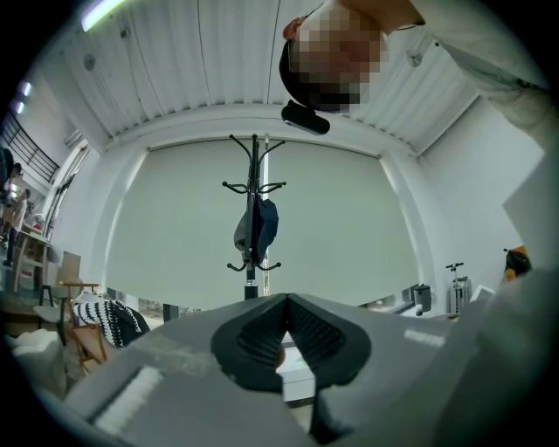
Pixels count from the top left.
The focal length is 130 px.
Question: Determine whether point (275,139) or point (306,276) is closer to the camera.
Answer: Point (306,276), by the look of it.

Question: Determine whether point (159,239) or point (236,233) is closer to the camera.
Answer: Point (236,233), by the look of it.

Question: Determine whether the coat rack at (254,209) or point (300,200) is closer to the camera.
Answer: The coat rack at (254,209), by the look of it.

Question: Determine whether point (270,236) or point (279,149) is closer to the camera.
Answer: Point (270,236), by the look of it.

